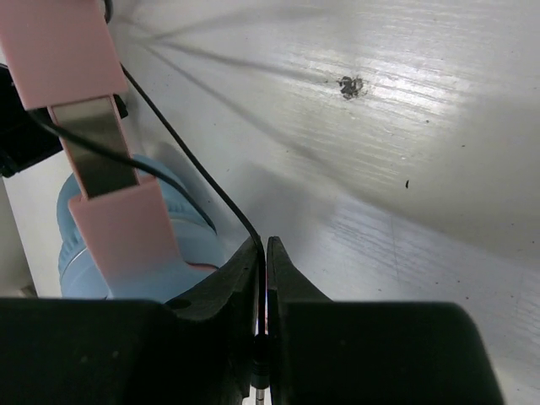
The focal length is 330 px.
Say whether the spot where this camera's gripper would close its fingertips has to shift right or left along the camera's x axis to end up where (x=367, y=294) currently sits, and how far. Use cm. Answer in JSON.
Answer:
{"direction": "right", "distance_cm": 5.3}

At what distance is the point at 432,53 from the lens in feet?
0.40

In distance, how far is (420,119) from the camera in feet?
0.43

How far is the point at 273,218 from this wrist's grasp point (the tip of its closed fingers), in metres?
0.05

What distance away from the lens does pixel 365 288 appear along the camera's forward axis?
0.565 ft

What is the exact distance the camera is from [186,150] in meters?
0.23

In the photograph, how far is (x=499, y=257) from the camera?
12.9cm

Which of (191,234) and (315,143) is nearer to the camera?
(315,143)

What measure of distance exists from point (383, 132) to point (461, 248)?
0.192 feet

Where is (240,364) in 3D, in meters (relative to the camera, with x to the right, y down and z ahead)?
(-0.008, 0.033, 0.066)

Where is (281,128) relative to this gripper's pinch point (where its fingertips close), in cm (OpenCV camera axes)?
(0.8, -5.6, 2.4)

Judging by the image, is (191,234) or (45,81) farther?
(191,234)

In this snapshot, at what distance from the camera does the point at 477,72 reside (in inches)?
4.53

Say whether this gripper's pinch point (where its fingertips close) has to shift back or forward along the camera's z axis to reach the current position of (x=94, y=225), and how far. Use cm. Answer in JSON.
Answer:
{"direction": "back", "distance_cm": 1.9}

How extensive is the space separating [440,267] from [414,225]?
0.02m

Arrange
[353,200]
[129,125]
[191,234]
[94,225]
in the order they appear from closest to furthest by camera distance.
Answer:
1. [94,225]
2. [353,200]
3. [191,234]
4. [129,125]

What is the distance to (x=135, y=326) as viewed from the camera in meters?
0.03

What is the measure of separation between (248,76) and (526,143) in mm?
127

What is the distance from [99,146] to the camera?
0.12 metres

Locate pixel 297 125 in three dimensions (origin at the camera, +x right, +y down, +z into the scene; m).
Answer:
(0.010, -0.038, 0.166)

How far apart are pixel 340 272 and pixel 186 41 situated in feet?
0.52

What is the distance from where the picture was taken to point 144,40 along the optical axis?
0.21 metres

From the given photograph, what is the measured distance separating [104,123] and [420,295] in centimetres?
15.5

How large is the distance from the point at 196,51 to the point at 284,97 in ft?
0.22

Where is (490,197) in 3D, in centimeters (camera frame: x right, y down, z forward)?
(8.1, -0.1, 12.5)

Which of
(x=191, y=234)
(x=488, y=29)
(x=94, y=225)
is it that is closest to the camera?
(x=488, y=29)

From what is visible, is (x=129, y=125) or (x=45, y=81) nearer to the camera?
(x=45, y=81)
